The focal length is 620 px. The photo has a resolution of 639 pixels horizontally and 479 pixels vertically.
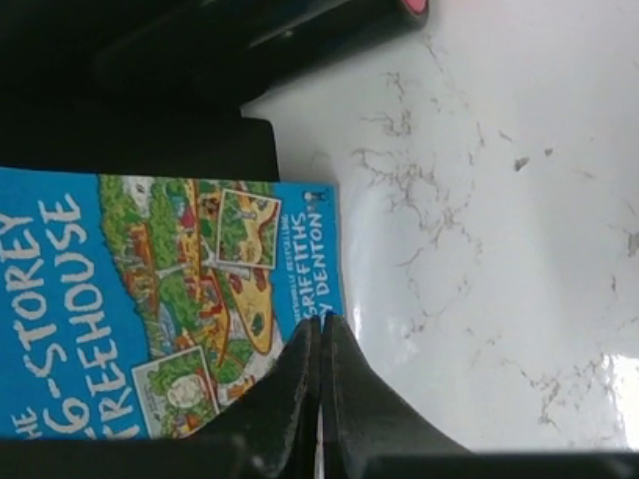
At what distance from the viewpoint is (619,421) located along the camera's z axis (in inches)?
11.44

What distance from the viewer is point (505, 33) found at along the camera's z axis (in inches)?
12.69

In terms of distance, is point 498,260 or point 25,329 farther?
point 498,260

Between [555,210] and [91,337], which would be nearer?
[91,337]

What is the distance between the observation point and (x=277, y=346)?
1.081 ft

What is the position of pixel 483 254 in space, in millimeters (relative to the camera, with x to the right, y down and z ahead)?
(88, 8, 327)

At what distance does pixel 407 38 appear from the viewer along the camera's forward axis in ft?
1.150

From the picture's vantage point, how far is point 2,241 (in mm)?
236

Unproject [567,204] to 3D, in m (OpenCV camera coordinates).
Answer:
(0.124, -0.018, 0.305)

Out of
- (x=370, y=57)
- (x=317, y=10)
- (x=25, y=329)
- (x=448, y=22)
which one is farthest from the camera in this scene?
(x=370, y=57)

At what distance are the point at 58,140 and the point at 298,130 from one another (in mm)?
145

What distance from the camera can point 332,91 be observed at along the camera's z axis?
37.6 cm

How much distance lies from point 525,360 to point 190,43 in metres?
0.234

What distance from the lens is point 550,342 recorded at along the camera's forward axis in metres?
0.308

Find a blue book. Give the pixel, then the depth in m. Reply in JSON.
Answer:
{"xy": [133, 301], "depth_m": 0.273}

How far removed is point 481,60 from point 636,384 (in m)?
0.182

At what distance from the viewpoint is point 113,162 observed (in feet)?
1.045

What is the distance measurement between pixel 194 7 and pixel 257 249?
0.403 feet
